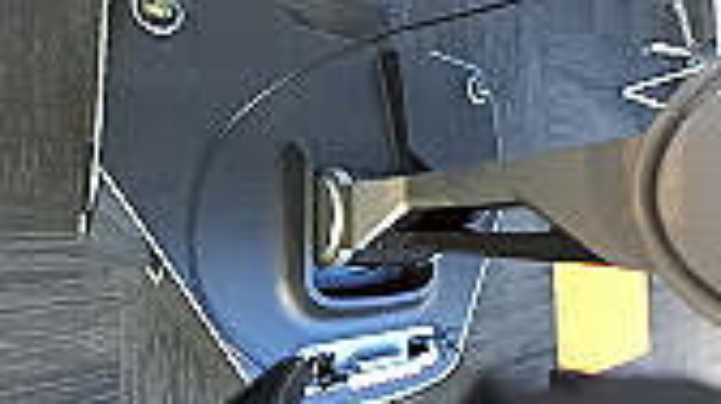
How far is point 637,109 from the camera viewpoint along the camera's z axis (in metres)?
1.70

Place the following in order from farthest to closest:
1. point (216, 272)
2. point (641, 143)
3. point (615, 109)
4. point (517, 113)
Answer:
point (615, 109) > point (517, 113) > point (216, 272) > point (641, 143)

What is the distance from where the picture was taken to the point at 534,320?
133.3 centimetres

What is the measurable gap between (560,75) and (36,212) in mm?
1575

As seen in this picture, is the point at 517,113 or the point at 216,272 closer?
the point at 216,272

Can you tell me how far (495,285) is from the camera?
123.7cm

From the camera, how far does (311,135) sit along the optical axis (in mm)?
581

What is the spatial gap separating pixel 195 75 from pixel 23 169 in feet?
1.20

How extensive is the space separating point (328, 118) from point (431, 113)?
7.79 inches

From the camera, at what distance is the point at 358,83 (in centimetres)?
66.2

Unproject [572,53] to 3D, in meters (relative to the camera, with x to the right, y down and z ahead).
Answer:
(0.827, -0.603, 1.455)

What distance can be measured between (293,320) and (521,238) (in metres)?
0.31

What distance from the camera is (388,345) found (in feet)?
1.83

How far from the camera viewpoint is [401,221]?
40.7cm

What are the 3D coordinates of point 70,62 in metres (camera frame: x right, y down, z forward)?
(-0.477, -0.252, 0.641)

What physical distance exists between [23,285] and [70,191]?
16.4cm

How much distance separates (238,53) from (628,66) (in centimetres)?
184.1

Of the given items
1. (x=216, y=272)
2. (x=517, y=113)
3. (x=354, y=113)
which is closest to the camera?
(x=216, y=272)

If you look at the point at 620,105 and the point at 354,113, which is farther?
the point at 620,105

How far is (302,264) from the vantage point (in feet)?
1.60

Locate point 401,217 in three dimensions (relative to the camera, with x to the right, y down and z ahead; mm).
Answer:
(48, 5, 400)

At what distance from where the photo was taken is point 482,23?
1191 mm

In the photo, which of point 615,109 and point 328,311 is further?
point 615,109
